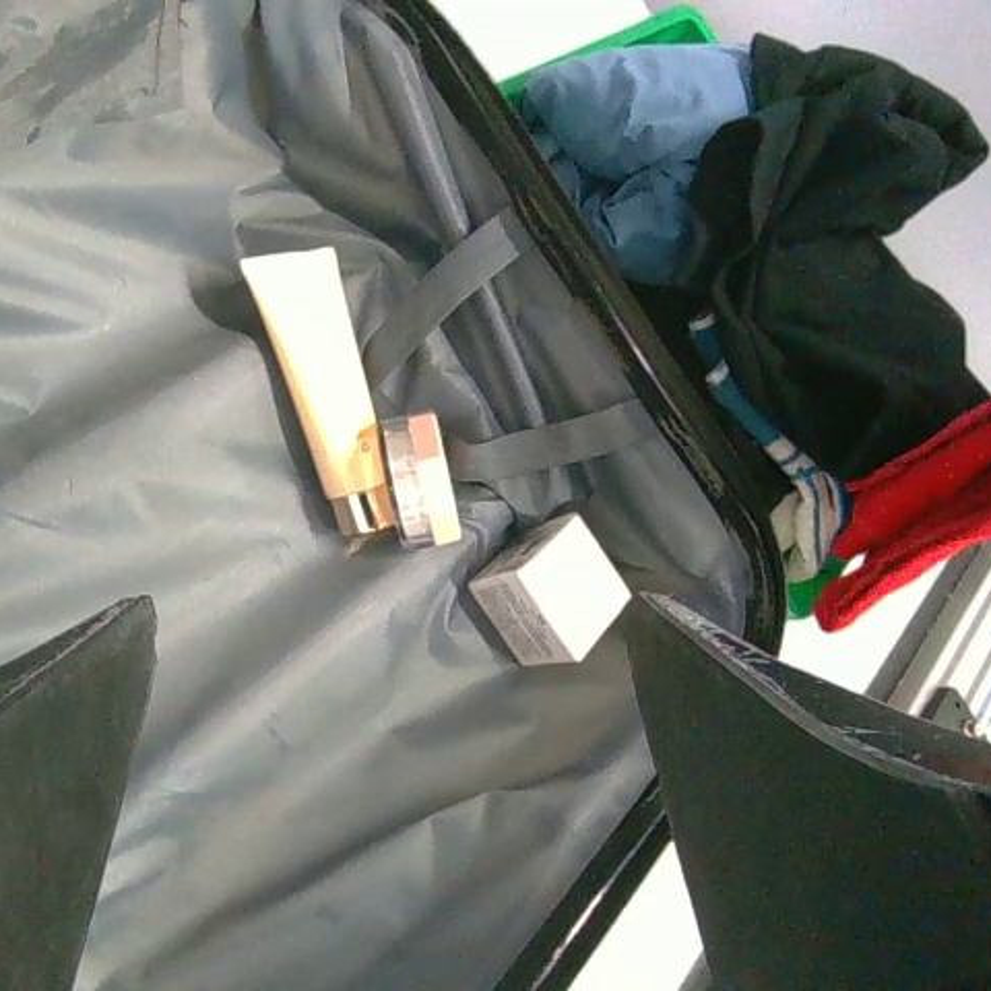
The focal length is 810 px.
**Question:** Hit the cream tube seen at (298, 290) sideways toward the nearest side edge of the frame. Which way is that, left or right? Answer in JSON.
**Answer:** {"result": "left"}

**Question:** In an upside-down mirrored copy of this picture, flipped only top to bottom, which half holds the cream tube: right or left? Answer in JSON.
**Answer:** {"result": "left"}

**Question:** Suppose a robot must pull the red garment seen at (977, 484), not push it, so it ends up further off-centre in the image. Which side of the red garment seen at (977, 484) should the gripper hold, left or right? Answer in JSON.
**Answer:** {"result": "right"}

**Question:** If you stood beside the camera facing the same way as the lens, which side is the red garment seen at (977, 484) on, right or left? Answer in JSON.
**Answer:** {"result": "right"}

